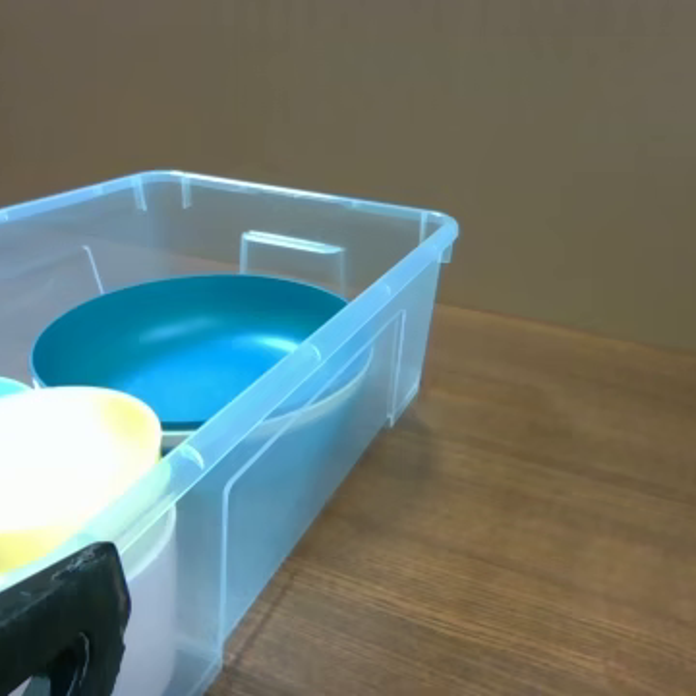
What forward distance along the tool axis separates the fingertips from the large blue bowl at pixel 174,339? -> 34cm
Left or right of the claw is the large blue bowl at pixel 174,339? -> left
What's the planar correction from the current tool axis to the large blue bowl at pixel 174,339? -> left 20cm, down 11cm
